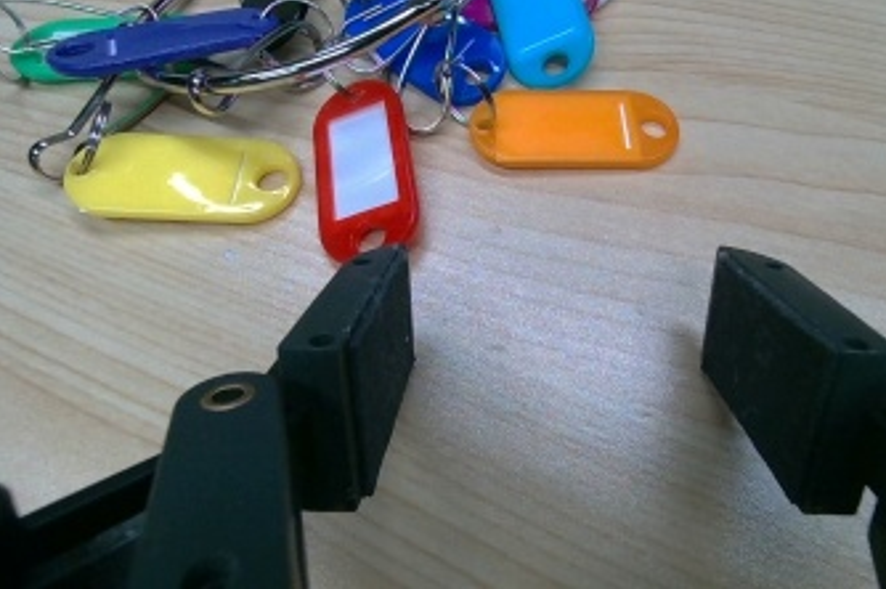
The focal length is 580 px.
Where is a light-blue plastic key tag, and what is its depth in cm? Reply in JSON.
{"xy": [539, 17], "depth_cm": 13.9}
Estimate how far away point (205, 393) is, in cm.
6.3
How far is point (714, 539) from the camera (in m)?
0.095
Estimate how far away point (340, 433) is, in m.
0.068
